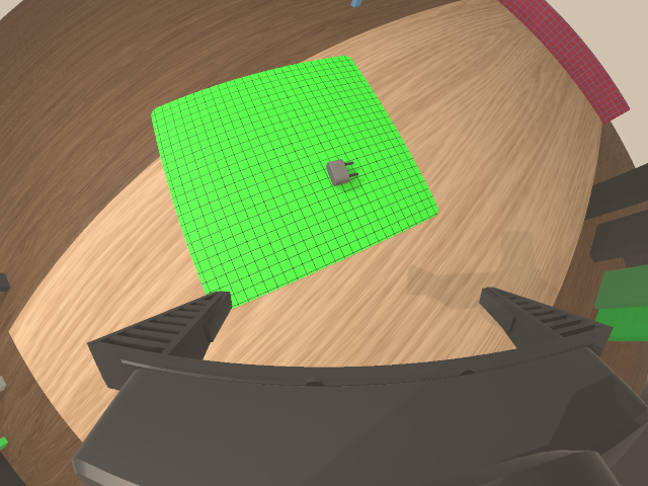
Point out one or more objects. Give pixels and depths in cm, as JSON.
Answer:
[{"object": "charger", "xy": [339, 172], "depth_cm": 40.3}]

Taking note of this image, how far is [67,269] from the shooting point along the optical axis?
0.317 metres

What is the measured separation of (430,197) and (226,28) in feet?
5.791

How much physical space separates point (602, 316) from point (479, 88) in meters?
2.403

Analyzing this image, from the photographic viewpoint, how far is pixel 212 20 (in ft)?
4.545

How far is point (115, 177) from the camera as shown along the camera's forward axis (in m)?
1.123

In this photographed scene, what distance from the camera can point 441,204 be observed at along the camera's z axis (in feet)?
1.491

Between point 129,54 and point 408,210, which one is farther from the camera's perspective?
point 129,54

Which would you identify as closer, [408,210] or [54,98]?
[408,210]

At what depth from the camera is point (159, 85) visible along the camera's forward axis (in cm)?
124.4

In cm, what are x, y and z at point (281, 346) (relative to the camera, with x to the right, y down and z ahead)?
(-5.6, 13.9, 36.7)

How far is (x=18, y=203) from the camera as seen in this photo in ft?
3.160

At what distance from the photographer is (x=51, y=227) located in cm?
100.4

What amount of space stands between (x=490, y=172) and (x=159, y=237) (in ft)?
1.938

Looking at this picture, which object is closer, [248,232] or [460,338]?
[248,232]

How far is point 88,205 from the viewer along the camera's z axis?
1072 millimetres

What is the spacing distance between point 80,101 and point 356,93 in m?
1.744

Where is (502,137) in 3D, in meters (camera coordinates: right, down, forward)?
(0.396, -0.234, 0.525)
